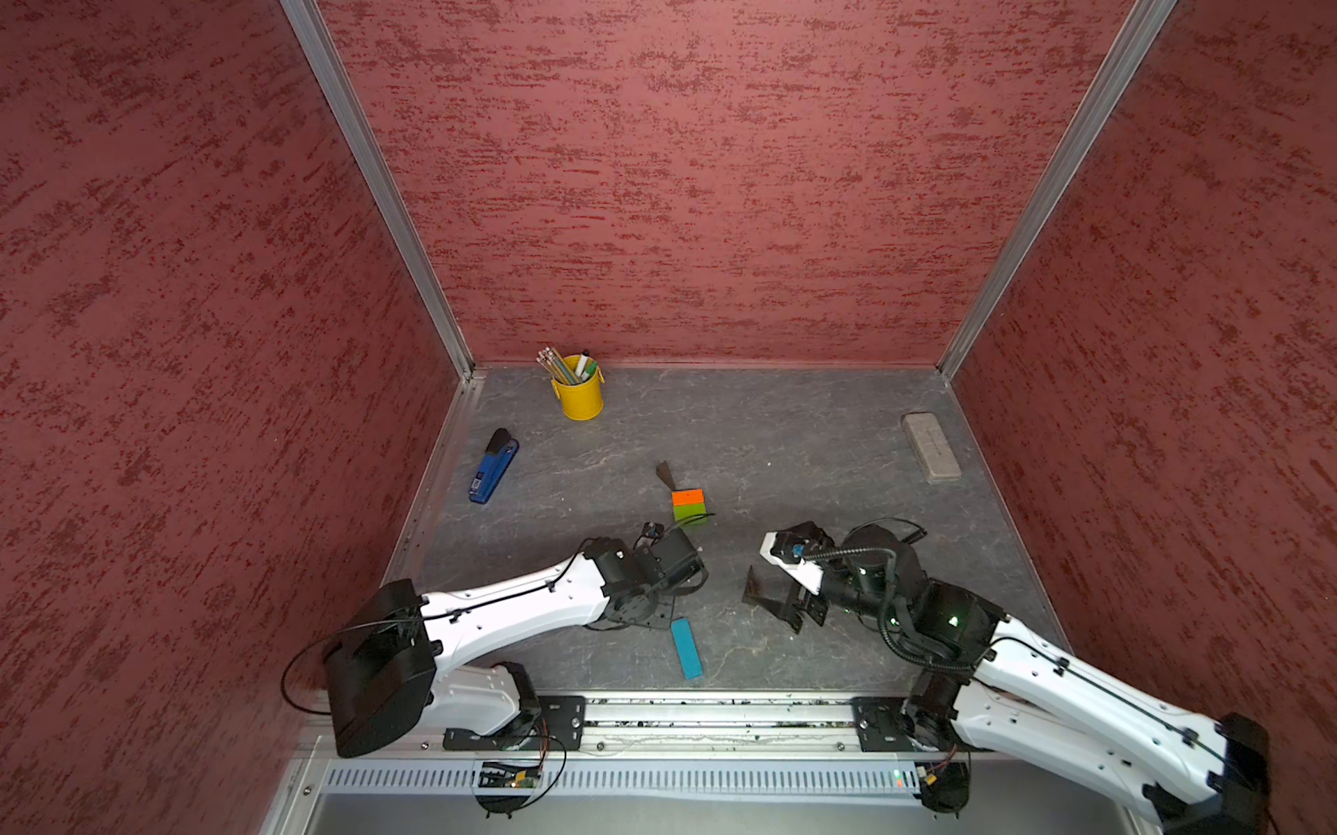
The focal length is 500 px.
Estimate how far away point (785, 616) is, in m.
0.630
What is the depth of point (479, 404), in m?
1.161
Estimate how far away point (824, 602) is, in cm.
64.2
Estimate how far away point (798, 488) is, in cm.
102.7
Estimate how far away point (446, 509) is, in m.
0.993
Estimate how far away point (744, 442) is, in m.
1.100
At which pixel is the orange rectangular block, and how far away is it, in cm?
(685, 496), 97.7 cm
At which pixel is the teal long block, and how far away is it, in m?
(682, 632), 0.834 m
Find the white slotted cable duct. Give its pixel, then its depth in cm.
(443, 776), 71.7 cm
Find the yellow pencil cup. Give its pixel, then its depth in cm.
(581, 401), 110.9 cm
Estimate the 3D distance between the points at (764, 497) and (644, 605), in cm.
46.9
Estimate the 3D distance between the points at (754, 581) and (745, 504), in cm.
16.3
